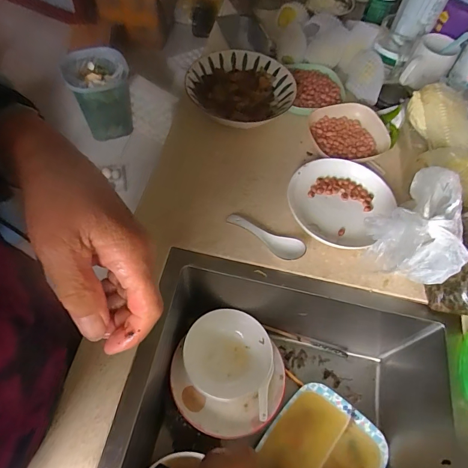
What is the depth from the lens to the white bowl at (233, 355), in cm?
62.8
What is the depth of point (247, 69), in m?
0.67
